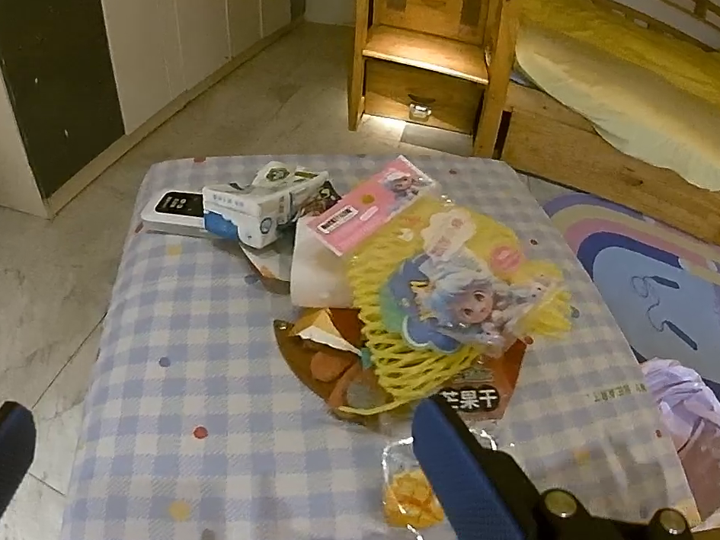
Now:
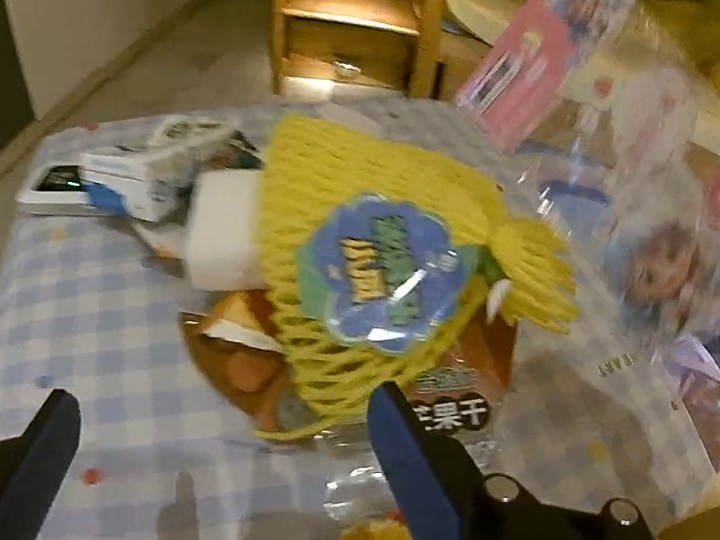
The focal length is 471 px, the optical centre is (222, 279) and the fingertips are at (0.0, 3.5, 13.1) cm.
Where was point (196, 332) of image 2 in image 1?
[288, 334]
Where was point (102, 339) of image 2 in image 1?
[211, 334]
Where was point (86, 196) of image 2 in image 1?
[202, 222]
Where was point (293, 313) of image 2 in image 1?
[375, 327]
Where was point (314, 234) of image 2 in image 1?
[391, 274]
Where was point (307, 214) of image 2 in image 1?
[386, 260]
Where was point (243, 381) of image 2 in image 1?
[320, 373]
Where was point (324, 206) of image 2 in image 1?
[399, 256]
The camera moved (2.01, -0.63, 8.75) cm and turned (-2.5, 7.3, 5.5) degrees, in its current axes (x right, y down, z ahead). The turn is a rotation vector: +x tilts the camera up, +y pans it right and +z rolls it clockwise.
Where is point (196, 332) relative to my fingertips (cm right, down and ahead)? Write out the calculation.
Match in image 1: (288, 334)
Lens distortion: small
With the camera's turn undone = (288, 334) rotated by (2.5, -7.3, -5.5) degrees = (231, 309)
Disparity in x = 231 - 196 = 35 px
Pixels from centre = 231 - 222 = 9 px
Depth = (focal length · move right - pixels from centre · move ahead) / disparity = (471 · 2.01 - 9 · 8.75) / 35 = (946.71 - 78.75) / 35 = 867.96 / 35 = 24.8 cm
Right of the camera = (x - centre x) · depth / focal length = (196 - 222) · 24.8 / 471 = -1.4 cm
Down from the camera = (y - centre y) · depth / focal length = (332 - 279) · 24.8 / 471 = 2.8 cm
From the fingertips = (right, down, depth) - fingertips = (-1.4, 2.8, 24.8) - (0.0, 3.5, 13.1) = (-1.4, -0.7, 11.7) cm
Is that point where the fingertips would close? no
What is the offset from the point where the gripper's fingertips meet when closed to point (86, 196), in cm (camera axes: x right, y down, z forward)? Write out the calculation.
Match in image 1: (202, 222)
Lens distortion: too large to triangulate
Depth ≈ 33.4 cm
Right of the camera ≈ -10.0 cm
Down from the camera ≈ -6.1 cm
From the fingertips = (right, down, depth) - fingertips = (-10.0, -6.1, 33.4) - (0.0, 3.5, 13.1) = (-10.0, -9.6, 20.3) cm
Is that point where the fingertips would close? no
